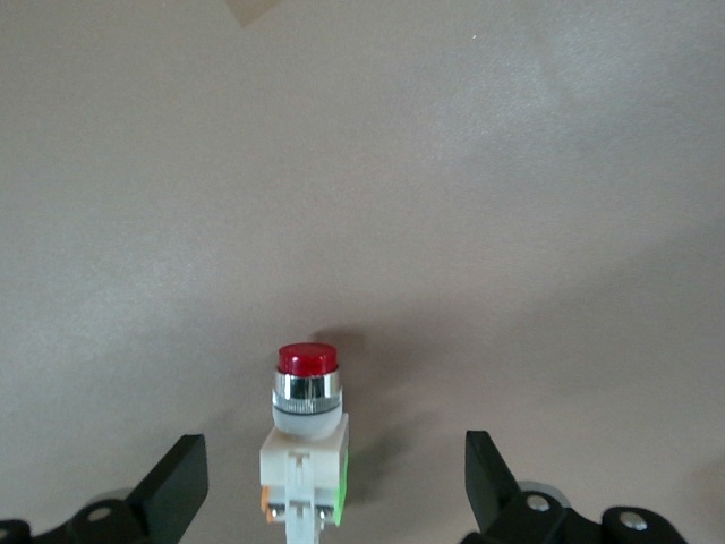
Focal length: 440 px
depth of point column 133, row 394 (millimeters):
198
depth of the red button at column 306, row 436 (millimeters):
168
point column 588, row 257 depth estimate (millimeters):
179
camera range to point column 119, row 24 (millimeters):
178
estimated depth of point column 3, row 336 (millimeters):
198
